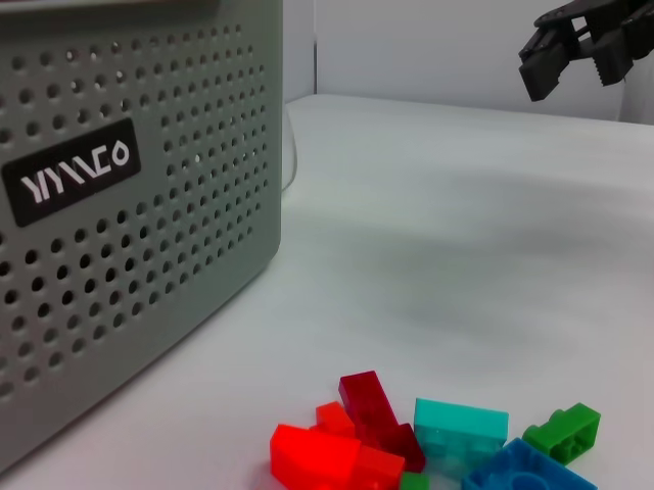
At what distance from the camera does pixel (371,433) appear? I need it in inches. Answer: Depth: 9.1 in.
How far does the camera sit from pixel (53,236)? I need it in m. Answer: Roughly 0.214 m.
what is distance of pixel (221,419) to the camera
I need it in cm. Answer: 25.7 cm from the camera.
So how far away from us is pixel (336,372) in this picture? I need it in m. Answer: 0.285 m from the camera.
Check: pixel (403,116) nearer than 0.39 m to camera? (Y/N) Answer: N.
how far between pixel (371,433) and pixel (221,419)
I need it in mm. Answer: About 65 mm.
